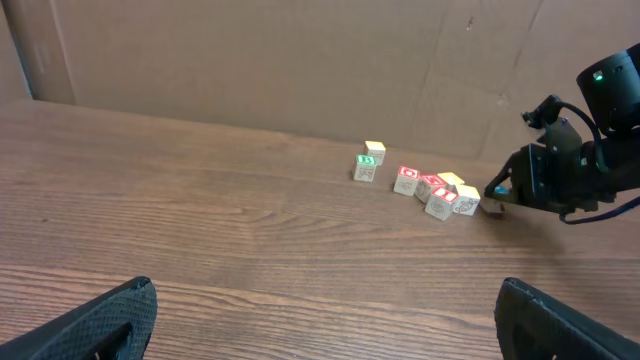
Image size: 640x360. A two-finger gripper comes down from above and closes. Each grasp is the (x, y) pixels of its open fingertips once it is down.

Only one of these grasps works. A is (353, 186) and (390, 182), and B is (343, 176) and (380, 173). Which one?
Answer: B

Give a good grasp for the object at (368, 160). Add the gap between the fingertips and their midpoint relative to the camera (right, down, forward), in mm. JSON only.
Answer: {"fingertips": [[347, 172], [376, 176]], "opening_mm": 45, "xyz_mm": [63, -11, 500]}

